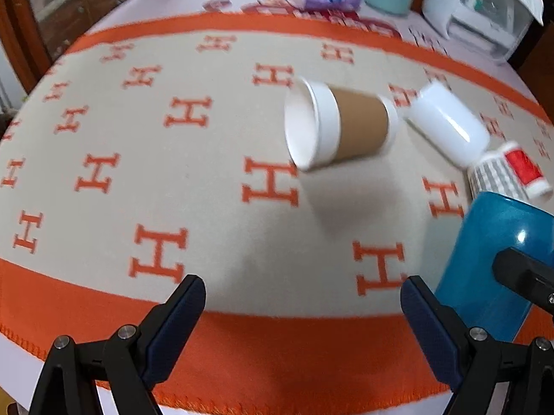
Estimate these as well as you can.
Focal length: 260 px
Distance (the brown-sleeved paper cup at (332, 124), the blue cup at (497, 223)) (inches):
5
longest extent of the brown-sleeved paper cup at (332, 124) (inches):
4
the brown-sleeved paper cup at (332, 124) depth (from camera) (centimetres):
18
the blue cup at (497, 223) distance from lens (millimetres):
111
